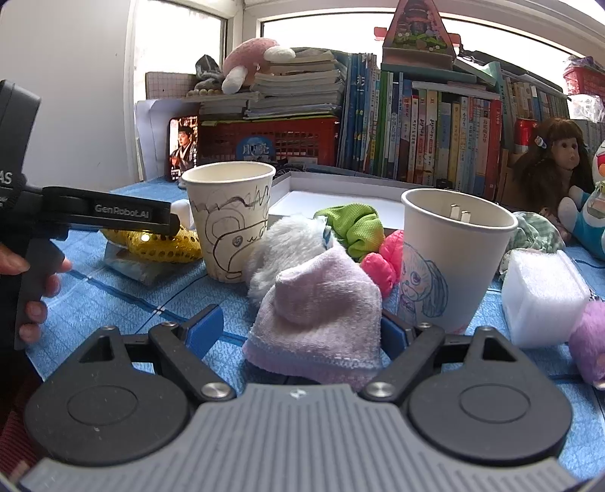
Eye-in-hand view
Query: What is the distance between the pink towel at pixel (x=317, y=314) and the shallow white box lid at pixel (x=340, y=193), measured point to point? [m]
Result: 0.37
Query: Work out how far the spot at pixel (x=459, y=54) is from the camera's viewpoint. [m]
Result: 0.49
Query: Which has the larger depth value, the red basket at pixel (x=272, y=139) or the blue checked worktop at pixel (x=125, y=302)?
Result: red basket
Query: Please report the distance between the lens and the shallow white box lid at pixel (x=340, y=193). [m]
Result: 0.48
Query: How much distance separates the camera from the pink towel at pixel (x=317, y=314)? [m]
Result: 0.14
Query: Tell me if the drawn cartoon at pixel (x=230, y=215) is farther away than the spot at pixel (x=326, y=438). Answer yes or no.
Result: yes
Query: Compute the norm of the vector from the drawn cartoon at pixel (x=230, y=215) to the red basket at pixel (x=272, y=139). [m]
Result: 0.46
